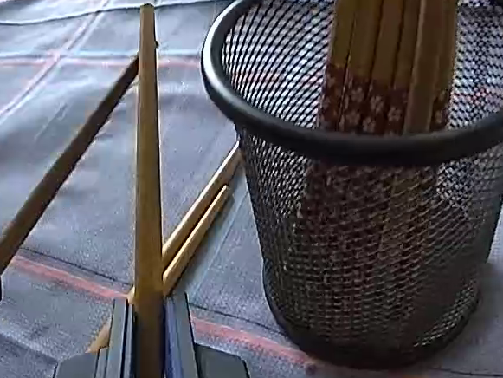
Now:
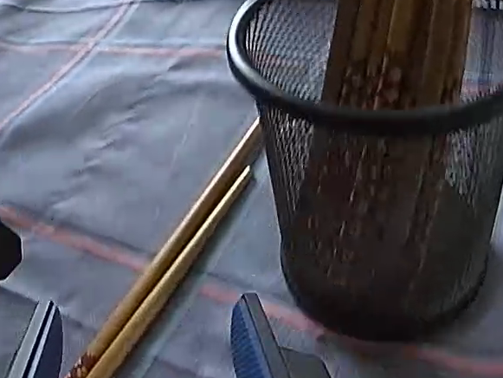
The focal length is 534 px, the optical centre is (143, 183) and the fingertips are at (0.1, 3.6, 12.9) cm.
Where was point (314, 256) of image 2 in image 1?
[302, 284]
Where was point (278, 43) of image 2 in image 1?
[253, 56]
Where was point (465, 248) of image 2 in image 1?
[462, 269]
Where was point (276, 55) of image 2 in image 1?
[250, 68]
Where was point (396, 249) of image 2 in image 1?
[389, 274]
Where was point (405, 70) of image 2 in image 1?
[392, 81]
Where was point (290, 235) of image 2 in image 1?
[275, 262]
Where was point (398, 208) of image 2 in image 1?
[389, 231]
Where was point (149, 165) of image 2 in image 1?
[120, 185]
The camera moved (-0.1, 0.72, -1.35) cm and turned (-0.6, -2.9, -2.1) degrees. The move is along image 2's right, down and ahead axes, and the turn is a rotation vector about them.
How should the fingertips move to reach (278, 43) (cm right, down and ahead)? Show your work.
Same point in image 1: (253, 56)
Lens distortion: too large to triangulate
Estimated depth ≈ 16.3 cm
Right of the camera ≈ 4.3 cm
Down from the camera ≈ -4.5 cm
From the fingertips = (right, down, depth) - fingertips = (4.3, -4.5, 16.3) - (0.1, 3.6, 12.9) = (4.2, -8.1, 3.4) cm
Is that point where the fingertips would close? no
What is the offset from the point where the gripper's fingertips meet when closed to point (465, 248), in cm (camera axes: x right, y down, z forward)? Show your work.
Same point in image 1: (462, 269)
Lens distortion: too large to triangulate
Estimated depth ≈ 13.7 cm
Right of the camera ≈ 9.6 cm
Down from the camera ≈ 1.9 cm
From the fingertips = (right, down, depth) - fingertips = (9.6, 1.9, 13.7) - (0.1, 3.6, 12.9) = (9.5, -1.7, 0.8) cm
Is that point where the fingertips would close? no
